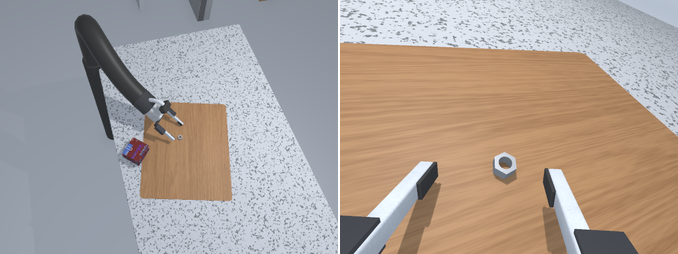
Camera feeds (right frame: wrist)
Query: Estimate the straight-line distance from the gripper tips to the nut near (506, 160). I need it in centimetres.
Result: 2.7 cm.
